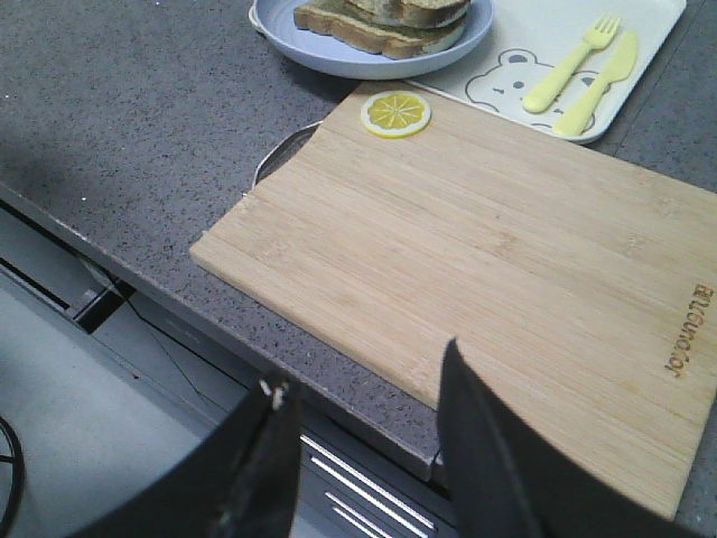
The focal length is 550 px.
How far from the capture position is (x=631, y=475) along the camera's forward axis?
286 millimetres

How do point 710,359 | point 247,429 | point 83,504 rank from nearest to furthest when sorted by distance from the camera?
1. point 247,429
2. point 710,359
3. point 83,504

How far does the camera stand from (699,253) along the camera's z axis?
1.188ft

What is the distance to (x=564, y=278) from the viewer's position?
0.358 m

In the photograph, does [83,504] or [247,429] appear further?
[83,504]

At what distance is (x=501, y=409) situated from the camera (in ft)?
0.301

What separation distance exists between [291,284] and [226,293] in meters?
0.051

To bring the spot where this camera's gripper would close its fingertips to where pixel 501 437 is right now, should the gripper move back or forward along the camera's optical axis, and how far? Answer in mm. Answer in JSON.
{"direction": "back", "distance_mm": 34}

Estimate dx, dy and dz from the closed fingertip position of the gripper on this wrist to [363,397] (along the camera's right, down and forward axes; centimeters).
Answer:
(0.2, 5.4, 21.9)

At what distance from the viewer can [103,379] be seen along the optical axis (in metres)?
1.281

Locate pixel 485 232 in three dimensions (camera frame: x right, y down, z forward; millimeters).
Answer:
(91, -16, 385)

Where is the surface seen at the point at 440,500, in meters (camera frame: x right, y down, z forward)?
(0.061, 0.172, 0.392)

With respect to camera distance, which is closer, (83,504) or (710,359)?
(710,359)

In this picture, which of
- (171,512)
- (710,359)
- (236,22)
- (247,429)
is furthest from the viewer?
(236,22)

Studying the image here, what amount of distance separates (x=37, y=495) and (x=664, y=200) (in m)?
1.259

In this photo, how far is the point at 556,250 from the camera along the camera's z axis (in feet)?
1.221

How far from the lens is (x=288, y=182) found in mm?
427

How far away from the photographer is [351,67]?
460mm

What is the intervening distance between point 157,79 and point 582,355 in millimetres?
455

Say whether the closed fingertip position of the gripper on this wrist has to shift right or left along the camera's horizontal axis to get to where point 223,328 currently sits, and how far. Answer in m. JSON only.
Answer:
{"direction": "left", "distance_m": 0.092}

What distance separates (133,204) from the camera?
44.4 centimetres

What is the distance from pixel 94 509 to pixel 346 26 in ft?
3.505

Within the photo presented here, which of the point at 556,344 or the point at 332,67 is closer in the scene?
the point at 556,344

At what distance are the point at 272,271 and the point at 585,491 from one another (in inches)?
12.63

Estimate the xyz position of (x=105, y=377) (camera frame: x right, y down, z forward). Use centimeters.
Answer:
(-57.6, 28.0, 128.5)

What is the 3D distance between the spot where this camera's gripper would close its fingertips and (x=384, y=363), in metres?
0.219

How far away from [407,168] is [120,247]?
0.742 feet
